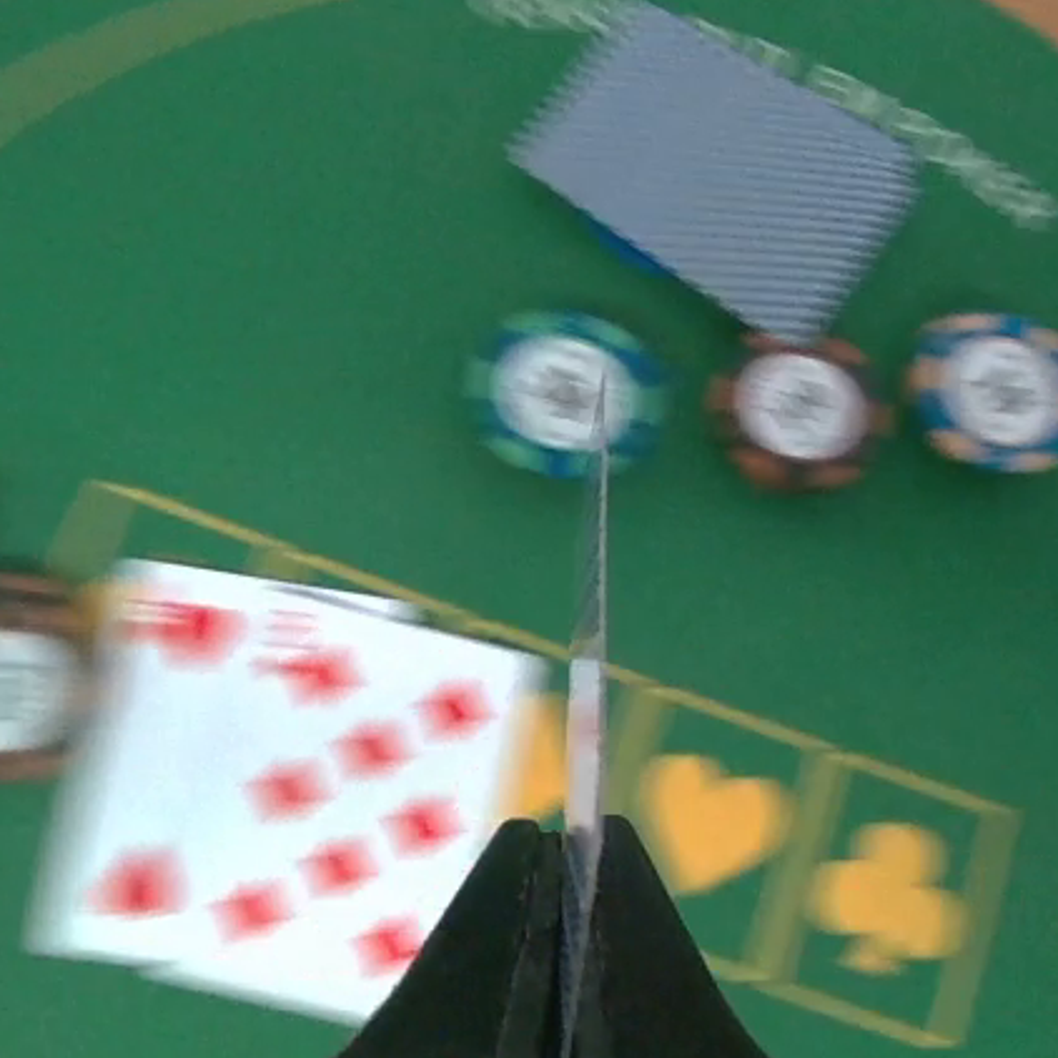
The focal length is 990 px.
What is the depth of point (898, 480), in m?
0.247
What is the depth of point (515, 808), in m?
0.225
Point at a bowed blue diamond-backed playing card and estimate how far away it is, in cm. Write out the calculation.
Location: (768, 196)
Opposite edges: (576, 65), (868, 264)
Size in the image = √((868 − 576)² + (264 − 65)²) = 353 px
Physical size ≈ 9.3 cm
Distance from the camera = focal length × physical size / size in the image = 990 × 9.3 / 353 = 26.1 cm
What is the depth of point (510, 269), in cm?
25.1
